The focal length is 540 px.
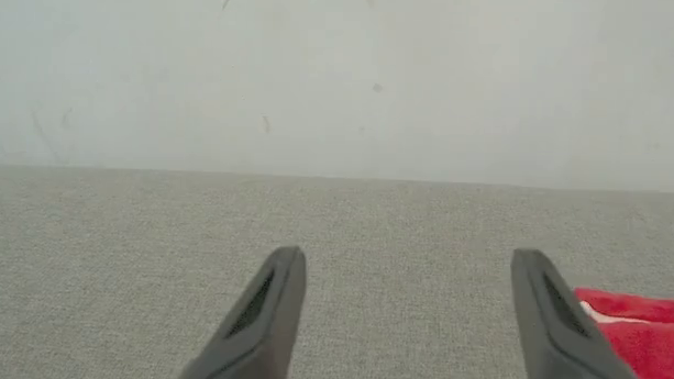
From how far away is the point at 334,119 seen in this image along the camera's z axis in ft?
2.022

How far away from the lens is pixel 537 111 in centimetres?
57.3

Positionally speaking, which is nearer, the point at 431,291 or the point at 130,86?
the point at 431,291

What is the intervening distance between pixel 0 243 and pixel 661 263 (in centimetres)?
44.2

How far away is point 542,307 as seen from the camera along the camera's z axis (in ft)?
0.277

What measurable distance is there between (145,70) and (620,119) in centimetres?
52.3

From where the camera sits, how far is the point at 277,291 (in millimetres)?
96

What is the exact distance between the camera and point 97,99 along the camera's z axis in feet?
2.135

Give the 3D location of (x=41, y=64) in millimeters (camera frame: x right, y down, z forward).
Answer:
(-323, -138, 639)

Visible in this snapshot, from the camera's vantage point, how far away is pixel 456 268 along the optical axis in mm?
340

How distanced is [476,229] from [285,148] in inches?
12.26

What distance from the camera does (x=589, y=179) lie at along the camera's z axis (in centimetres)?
60.2

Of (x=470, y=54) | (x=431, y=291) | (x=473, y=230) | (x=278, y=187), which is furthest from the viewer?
(x=470, y=54)

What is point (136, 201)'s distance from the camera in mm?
438

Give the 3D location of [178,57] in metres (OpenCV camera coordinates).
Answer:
(-0.168, -0.141, 0.609)

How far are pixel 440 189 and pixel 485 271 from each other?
12.9cm

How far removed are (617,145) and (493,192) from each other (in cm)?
23.2

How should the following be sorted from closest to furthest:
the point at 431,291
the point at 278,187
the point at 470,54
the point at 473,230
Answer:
the point at 431,291 → the point at 473,230 → the point at 278,187 → the point at 470,54

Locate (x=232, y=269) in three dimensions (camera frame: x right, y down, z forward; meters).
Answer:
(-0.063, 0.050, 0.343)

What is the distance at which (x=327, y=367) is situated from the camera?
268 mm

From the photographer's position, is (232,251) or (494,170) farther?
(494,170)

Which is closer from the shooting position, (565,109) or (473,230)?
(473,230)
